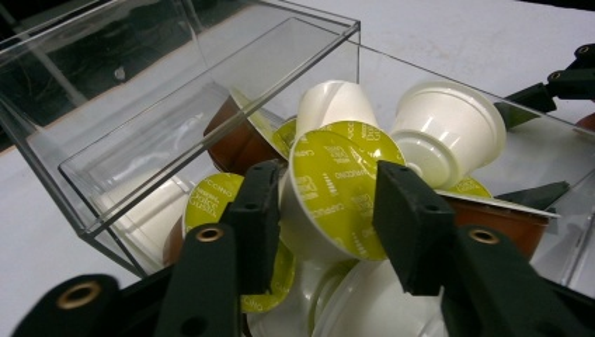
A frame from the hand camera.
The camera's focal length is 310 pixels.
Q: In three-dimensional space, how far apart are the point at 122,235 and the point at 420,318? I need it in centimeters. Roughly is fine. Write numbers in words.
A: eleven centimetres
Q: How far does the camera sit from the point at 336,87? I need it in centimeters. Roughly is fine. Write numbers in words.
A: seventeen centimetres
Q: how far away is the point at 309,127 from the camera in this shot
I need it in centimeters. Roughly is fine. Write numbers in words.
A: sixteen centimetres
